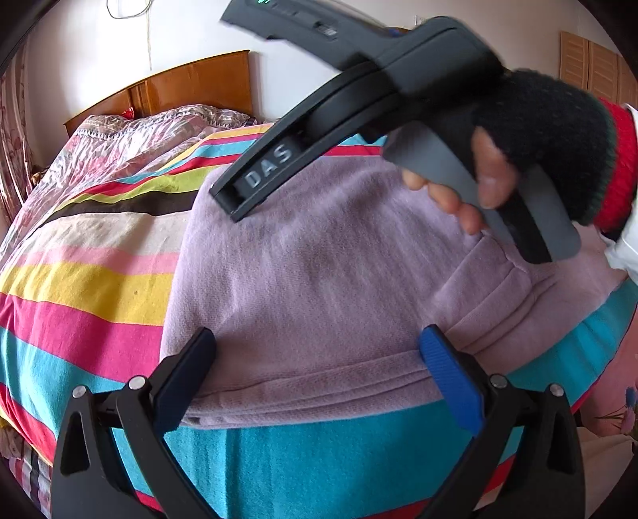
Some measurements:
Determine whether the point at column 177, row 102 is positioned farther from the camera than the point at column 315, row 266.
yes
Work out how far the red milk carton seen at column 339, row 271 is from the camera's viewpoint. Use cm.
I can't spot any red milk carton.
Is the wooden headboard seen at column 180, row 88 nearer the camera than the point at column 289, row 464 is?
no
